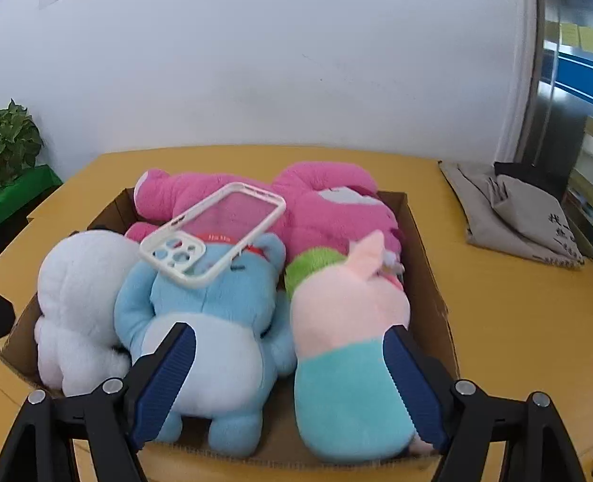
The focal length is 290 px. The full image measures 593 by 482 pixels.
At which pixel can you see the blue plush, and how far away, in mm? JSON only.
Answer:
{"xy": [211, 312], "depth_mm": 213}

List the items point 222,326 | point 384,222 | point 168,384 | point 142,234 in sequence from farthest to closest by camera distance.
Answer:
point 142,234, point 384,222, point 222,326, point 168,384

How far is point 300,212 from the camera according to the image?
0.317 meters

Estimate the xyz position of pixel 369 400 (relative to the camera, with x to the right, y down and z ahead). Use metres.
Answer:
(0.049, 0.106, 0.169)

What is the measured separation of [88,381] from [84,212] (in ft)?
1.583

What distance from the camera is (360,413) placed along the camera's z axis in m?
0.166

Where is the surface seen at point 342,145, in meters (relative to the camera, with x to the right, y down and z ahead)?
(0.131, -0.270, 0.787)

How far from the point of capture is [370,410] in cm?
16.6

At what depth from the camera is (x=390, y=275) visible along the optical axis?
0.250 metres

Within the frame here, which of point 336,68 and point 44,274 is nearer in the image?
point 44,274

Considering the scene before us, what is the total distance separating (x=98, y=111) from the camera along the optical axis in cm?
74.4

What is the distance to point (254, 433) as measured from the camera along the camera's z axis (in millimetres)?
208

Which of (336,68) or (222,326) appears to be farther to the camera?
(336,68)

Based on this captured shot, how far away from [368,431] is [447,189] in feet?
1.999

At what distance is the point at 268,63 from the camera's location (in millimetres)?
657

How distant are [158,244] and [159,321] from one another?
0.216 feet

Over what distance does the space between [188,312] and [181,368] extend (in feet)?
0.389

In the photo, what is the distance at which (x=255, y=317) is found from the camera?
23.4 cm
